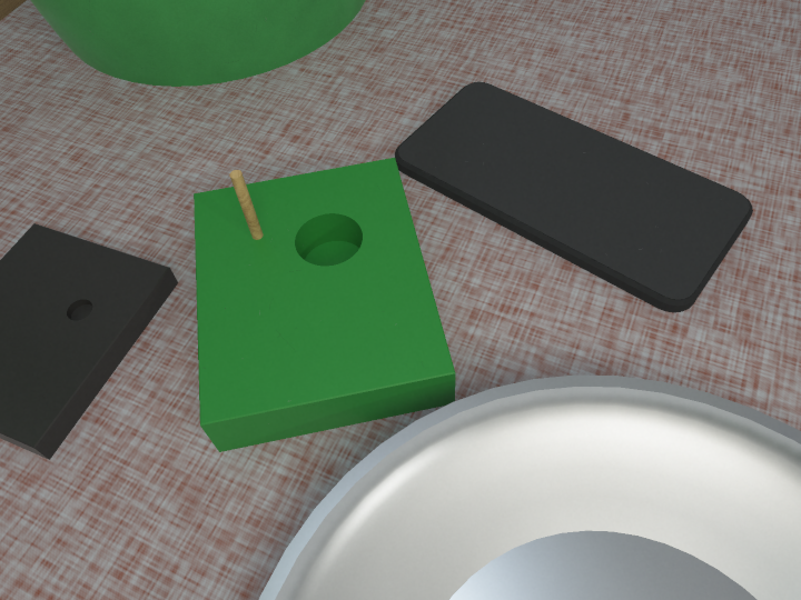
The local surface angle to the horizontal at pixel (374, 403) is 90 degrees.
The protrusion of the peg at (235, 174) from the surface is 1.4 inches.
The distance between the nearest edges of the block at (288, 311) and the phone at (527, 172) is 0.5 inches.
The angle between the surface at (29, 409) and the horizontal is 0 degrees.
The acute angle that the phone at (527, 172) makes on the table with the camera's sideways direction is 39 degrees.
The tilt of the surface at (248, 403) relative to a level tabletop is 0 degrees.
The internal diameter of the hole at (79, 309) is 0.4 inches.
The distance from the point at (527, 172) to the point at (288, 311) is 5.3 inches.
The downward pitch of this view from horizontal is 55 degrees.
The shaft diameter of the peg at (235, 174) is 0.2 inches.
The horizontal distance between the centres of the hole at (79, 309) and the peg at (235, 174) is 3.1 inches.
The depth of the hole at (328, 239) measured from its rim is 0.7 inches.
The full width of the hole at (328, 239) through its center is 1.1 inches.
